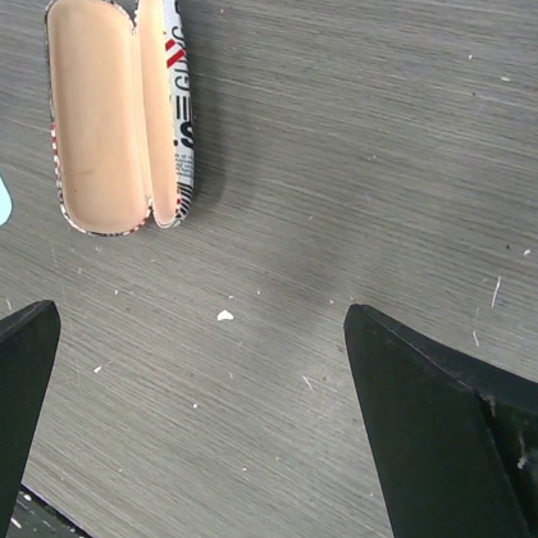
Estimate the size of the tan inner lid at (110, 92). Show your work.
Real span ≈ 15.3 cm
Opposite edges: (101, 0), (124, 231)
Span in the image = sqrt((124 - 101)^2 + (231 - 0)^2) = 232 px
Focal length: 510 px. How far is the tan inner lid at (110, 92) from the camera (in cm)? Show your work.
Distance from the camera = focal length * real span / span in the image = 510 * 15.3 / 232 = 33.6 cm
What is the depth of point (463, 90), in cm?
26.8
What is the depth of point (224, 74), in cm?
32.3
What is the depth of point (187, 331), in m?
0.33
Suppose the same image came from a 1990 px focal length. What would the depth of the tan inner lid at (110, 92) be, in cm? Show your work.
Distance from the camera = focal length * real span / span in the image = 1990 * 15.3 / 232 = 131.2 cm
